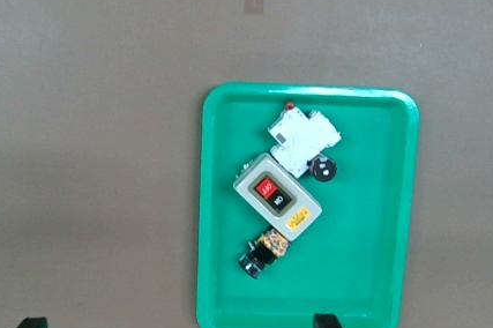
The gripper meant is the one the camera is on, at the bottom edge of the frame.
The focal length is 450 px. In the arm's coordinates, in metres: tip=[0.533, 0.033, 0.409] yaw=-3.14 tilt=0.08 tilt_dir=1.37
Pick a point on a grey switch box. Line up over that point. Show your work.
Grey switch box: at (277, 198)
Where the gripper would land: (208, 154)
Gap right in the picture ≈ 0.081 m
Gap up in the picture ≈ -0.049 m
Picture right, in the arm's axes = (cos(yaw), sin(yaw)) = (cos(-3.14), sin(-3.14)) = (-1.000, -0.002)
Picture up, in the arm's axes = (-sin(yaw), cos(yaw)) = (0.002, -1.000)
Move = gap right × picture right + gap up × picture up = 0.081 × (-1.000, -0.002) + (-0.049) × (0.002, -1.000) = (-0.081, 0.049) m
Target = tip + move = (0.533, 0.033) + (-0.081, 0.049) = (0.452, 0.082) m
Length of the move = √((-0.081)² + 0.049²) = 0.095 m
Lined up to begin with (within 0.02 m)? 0.095 ≥ 0.02, so no
